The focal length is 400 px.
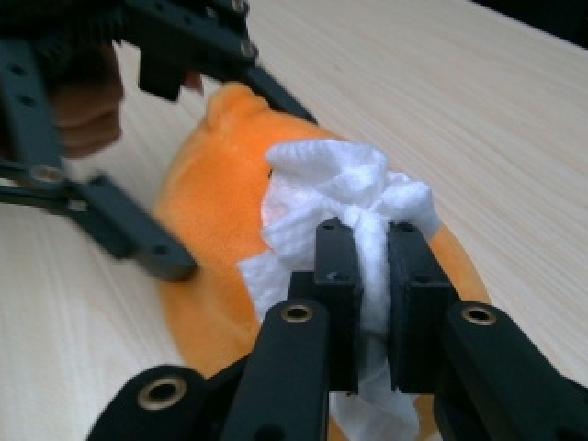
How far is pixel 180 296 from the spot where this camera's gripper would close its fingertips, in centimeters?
5.3

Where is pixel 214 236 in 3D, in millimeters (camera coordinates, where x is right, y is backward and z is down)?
(-22, -114, 4)

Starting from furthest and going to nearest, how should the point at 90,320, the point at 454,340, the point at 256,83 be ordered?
the point at 90,320 → the point at 256,83 → the point at 454,340

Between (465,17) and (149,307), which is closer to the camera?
(149,307)

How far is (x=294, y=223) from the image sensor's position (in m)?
0.105

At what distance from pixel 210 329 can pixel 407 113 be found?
287 mm

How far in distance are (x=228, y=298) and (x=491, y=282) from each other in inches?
7.06

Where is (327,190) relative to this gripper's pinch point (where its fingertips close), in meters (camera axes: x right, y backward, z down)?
(-0.008, 0.000, -0.017)

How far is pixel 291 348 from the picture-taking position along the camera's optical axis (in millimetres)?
61

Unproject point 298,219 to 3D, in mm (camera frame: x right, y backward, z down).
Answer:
(1, -105, 0)

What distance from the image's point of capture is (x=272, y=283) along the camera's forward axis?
0.104 m

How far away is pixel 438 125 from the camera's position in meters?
0.330

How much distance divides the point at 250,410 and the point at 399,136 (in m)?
0.301

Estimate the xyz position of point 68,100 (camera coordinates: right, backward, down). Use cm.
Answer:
(-8.9, -16.5, -4.8)

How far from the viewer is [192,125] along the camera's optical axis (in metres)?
0.341

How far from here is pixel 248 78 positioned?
0.534 feet

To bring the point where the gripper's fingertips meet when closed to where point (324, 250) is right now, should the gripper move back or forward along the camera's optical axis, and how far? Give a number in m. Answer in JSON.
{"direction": "back", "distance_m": 0.025}

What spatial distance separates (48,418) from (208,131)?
15.5 centimetres

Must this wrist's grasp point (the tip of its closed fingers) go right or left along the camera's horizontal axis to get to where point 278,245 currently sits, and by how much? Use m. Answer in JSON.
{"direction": "left", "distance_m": 0.021}

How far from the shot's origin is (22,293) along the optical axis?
239 millimetres

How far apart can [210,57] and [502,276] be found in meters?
0.198

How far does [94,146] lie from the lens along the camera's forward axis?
7.78 inches

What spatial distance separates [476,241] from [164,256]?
19.9 centimetres

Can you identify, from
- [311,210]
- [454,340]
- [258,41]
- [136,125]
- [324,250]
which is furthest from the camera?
[258,41]

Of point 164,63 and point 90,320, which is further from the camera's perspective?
point 90,320

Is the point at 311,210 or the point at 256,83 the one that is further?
the point at 256,83

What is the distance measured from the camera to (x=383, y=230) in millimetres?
98
